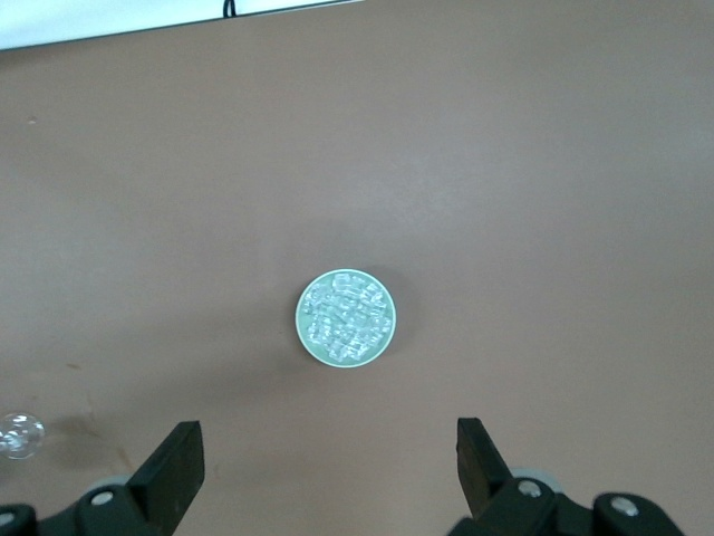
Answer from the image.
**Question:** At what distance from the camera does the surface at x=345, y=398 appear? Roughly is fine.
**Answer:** It's 64 cm away.

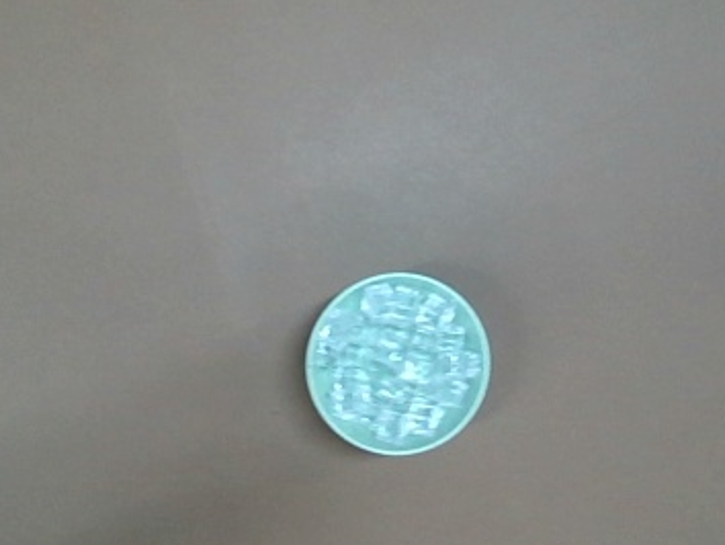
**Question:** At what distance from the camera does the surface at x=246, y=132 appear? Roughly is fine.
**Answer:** It's 62 cm away.

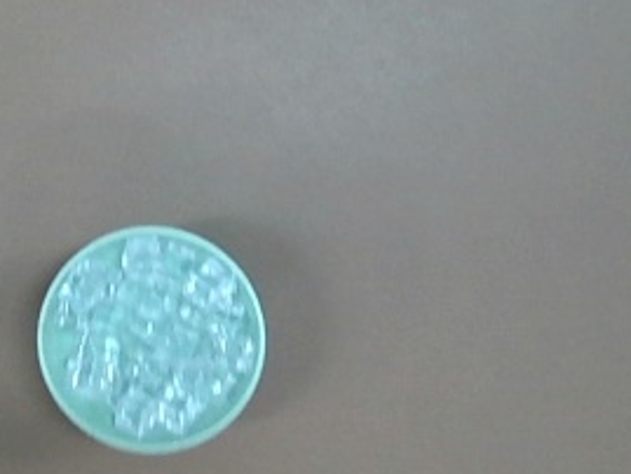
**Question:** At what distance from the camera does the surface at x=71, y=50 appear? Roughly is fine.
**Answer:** It's 55 cm away.

